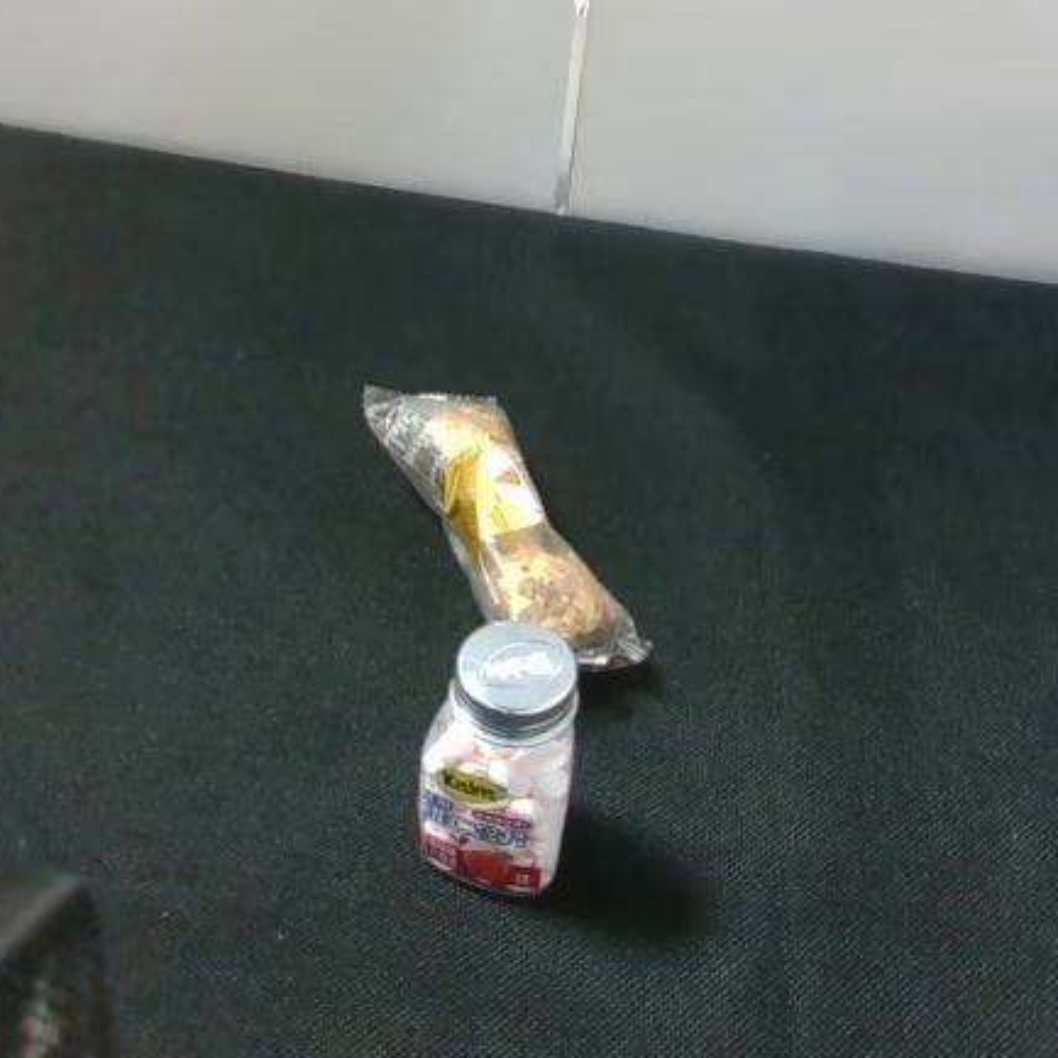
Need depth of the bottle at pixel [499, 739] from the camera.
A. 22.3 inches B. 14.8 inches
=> B.
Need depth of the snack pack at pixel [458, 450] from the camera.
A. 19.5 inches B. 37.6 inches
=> A.
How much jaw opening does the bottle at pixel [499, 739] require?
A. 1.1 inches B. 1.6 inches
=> B.
